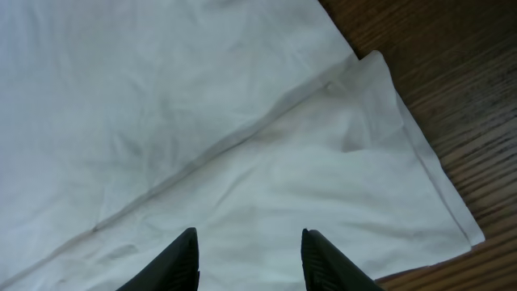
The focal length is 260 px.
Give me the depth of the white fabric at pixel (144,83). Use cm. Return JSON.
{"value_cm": 17.0}

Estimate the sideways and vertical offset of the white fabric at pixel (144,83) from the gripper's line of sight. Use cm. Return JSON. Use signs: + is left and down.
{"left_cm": 7.3, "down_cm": -3.7}

